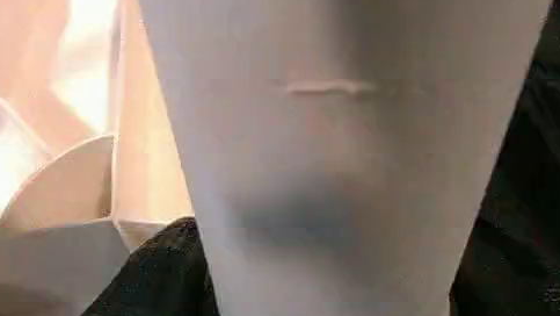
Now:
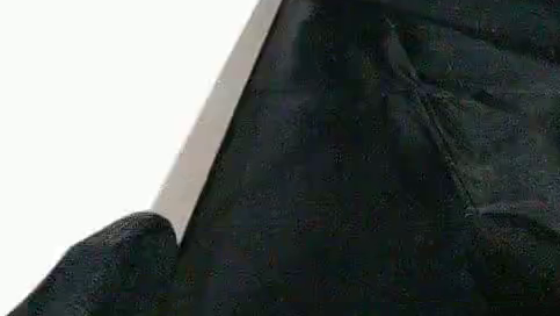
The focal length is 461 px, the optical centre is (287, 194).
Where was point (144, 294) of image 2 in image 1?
on the gripper
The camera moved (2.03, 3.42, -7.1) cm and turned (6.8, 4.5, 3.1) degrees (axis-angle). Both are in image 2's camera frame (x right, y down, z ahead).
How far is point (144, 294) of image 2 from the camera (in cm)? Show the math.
Same point in image 1: it moves with the camera, so can't triangulate
Depth by eye: about 8.2 cm
